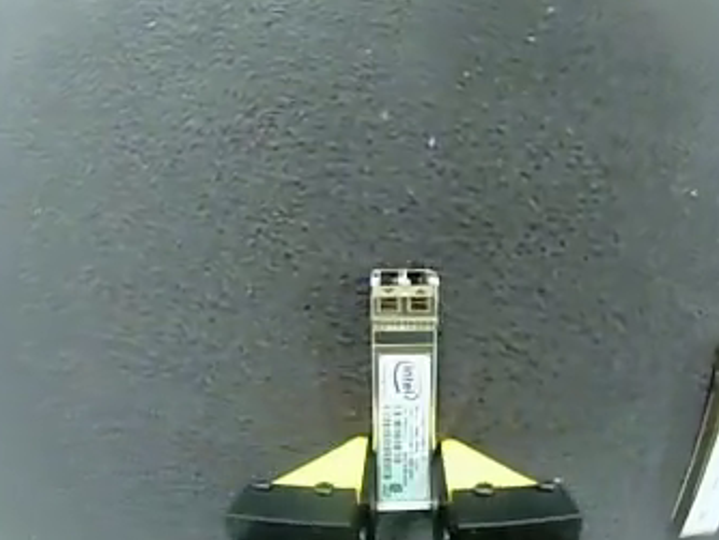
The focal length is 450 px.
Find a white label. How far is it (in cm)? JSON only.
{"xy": [403, 373], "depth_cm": 9.5}
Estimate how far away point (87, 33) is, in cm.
10.4
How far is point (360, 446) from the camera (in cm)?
9.6
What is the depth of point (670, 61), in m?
0.096
